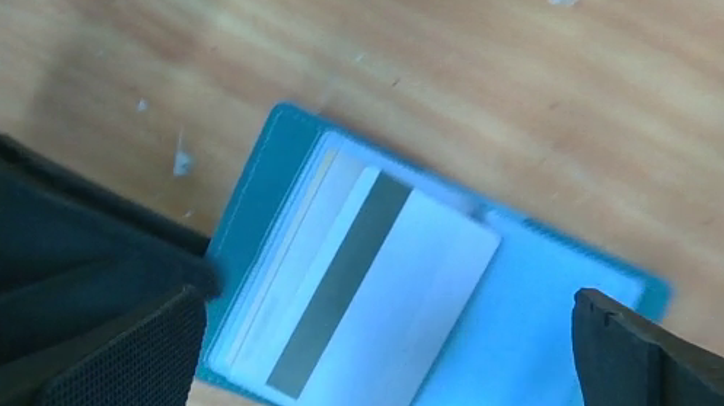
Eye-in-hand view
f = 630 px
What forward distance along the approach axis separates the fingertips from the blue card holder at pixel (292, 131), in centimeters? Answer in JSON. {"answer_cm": 8.3}
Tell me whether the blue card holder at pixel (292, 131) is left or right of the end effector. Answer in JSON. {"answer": "left"}
